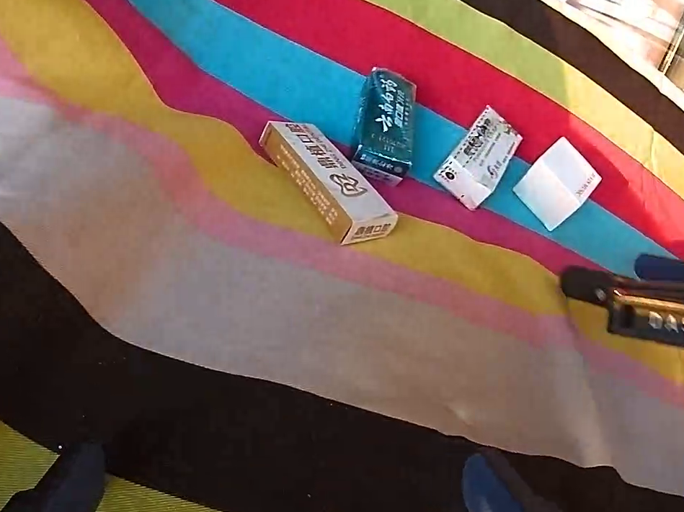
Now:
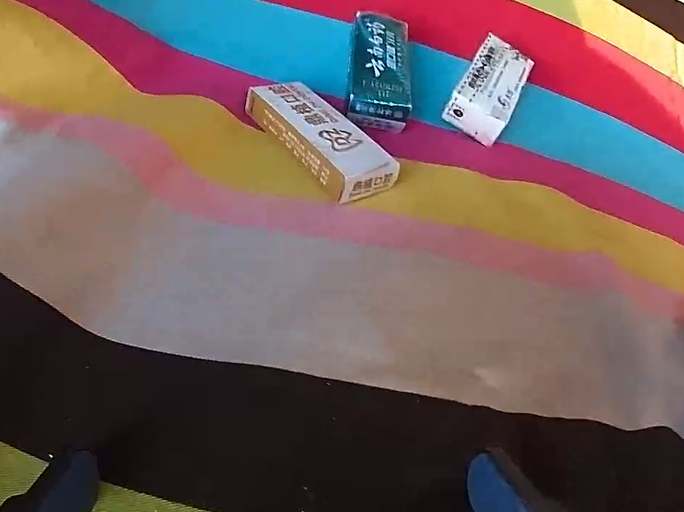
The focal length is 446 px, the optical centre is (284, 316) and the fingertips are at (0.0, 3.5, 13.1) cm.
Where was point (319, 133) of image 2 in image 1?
[330, 176]
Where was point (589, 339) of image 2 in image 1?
[549, 389]
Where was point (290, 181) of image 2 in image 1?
[299, 215]
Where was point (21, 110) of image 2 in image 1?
[59, 98]
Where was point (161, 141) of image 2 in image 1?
[185, 157]
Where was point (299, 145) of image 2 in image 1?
[310, 184]
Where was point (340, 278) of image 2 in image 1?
[341, 311]
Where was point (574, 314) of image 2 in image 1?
[538, 366]
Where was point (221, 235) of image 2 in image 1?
[235, 256]
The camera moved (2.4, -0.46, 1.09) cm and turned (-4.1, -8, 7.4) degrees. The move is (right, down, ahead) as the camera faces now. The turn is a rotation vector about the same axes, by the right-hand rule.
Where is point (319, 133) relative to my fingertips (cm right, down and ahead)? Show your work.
Same point in image 1: (330, 176)
Lens distortion: small
Without the rotation = (330, 176) rotated by (4.1, 8, -7.4) degrees = (375, 127)
Disparity in x = 375 - 319 = 56 px
Pixels from centre = 375 - 284 = 91 px
Depth = (focal length * move right - pixels from centre * move ahead) / disparity = (446 * 2.4 - 91 * 1.09) / 56 = (1070.4 - 99.19) / 56 = 971.21 / 56 = 17.3 cm
Right of the camera ≈ 1.4 cm
Down from the camera ≈ -7.6 cm
From the fingertips = (right, down, depth) - fingertips = (1.4, -7.6, 17.3) - (0.0, 3.5, 13.1) = (1.4, -11.1, 4.2) cm
Between the fingers? no
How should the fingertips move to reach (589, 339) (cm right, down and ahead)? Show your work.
Same point in image 1: (549, 389)
Lens distortion: too large to triangulate
Depth ≈ 13.6 cm
Right of the camera ≈ 11.2 cm
Down from the camera ≈ 0.8 cm
From the fingertips = (right, down, depth) - fingertips = (11.2, 0.8, 13.6) - (0.0, 3.5, 13.1) = (11.2, -2.7, 0.5) cm
Between the fingers? no
